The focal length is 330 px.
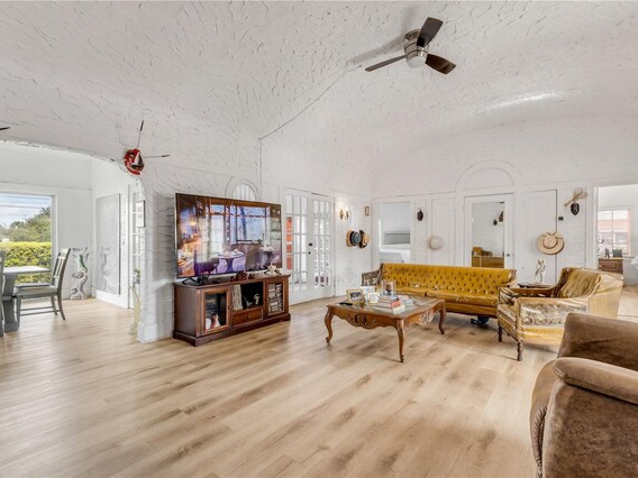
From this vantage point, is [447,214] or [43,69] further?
[447,214]

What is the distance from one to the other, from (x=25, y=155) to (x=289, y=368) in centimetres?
623

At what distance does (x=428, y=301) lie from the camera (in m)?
3.90

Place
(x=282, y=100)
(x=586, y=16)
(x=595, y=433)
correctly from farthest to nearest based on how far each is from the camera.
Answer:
(x=282, y=100) → (x=586, y=16) → (x=595, y=433)

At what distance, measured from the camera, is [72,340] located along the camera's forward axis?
143 inches

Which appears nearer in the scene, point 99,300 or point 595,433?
point 595,433

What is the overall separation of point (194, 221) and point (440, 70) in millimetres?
3125

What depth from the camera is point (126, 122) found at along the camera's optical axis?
11.6 feet

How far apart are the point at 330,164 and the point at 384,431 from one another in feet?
17.1

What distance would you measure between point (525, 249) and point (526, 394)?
4.23 metres

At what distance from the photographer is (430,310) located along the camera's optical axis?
3.61m

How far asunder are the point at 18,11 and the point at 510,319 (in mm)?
4997

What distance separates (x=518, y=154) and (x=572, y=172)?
859 millimetres

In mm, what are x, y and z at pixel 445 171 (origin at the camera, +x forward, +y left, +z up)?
(6758, -2559, 1382)

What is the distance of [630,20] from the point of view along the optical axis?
302 centimetres

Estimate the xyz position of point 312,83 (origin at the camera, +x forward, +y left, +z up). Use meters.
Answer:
(3.92, 0.08, 1.87)

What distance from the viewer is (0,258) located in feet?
11.8

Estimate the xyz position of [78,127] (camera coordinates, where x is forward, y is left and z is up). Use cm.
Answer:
(317, 244, 113)

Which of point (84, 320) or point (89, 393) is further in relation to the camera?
point (84, 320)

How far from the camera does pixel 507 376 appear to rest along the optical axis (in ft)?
9.44

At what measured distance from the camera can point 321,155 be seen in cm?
617

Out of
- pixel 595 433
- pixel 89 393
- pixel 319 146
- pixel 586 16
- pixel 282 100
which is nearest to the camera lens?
pixel 595 433

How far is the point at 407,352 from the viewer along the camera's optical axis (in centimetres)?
339
